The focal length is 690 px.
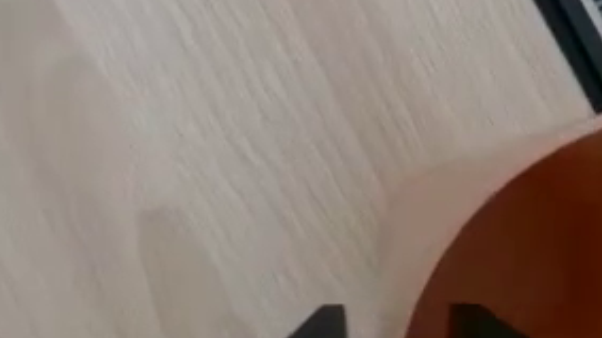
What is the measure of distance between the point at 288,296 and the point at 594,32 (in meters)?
0.127

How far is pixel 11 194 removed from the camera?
0.215m

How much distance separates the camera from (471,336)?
0.089 metres

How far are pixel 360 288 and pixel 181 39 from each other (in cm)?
9.3

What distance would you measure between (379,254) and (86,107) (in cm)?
10.0

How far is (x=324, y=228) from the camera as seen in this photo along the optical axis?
0.209m

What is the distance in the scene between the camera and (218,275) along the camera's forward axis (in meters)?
0.211

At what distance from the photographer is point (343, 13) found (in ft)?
0.678

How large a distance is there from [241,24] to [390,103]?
50mm

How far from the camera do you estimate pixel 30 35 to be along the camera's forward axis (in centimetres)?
21.3

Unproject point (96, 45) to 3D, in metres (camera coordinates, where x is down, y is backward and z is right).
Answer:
(-0.037, -0.212, -0.061)

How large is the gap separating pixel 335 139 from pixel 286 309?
0.054m

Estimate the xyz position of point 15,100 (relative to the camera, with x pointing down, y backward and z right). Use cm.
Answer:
(-2.0, -21.4, -8.7)

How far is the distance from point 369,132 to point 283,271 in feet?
0.162

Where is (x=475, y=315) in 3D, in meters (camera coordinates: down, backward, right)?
(0.021, -0.097, 0.025)

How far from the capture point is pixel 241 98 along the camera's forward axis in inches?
8.24

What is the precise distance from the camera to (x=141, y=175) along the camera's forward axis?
0.695 ft

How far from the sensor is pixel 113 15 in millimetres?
211
